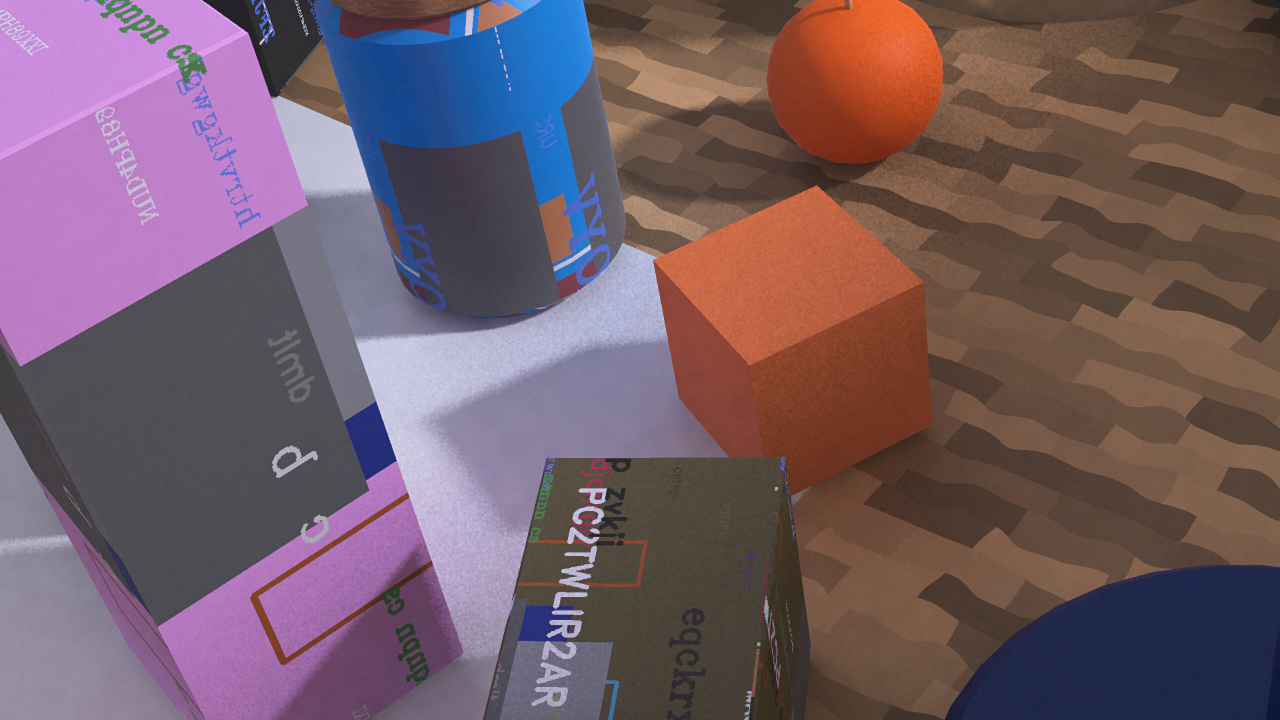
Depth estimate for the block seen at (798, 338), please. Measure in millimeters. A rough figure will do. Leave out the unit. 474
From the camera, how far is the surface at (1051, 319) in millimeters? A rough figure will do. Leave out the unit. 548
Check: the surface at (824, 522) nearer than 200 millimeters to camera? no
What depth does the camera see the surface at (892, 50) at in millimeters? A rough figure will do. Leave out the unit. 583
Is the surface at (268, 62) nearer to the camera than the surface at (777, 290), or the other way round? surface at (777, 290)
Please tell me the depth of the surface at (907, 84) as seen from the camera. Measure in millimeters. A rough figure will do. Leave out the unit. 585
